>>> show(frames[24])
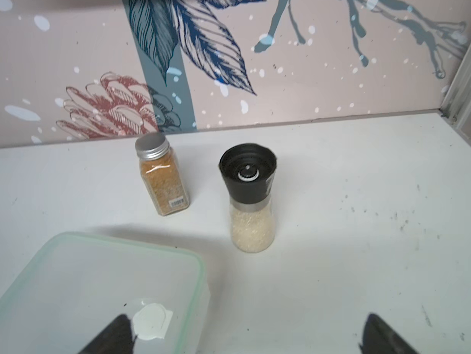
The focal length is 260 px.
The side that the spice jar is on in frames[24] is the left.
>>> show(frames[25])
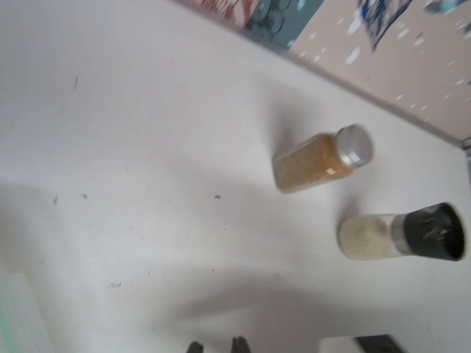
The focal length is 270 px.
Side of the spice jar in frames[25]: right.
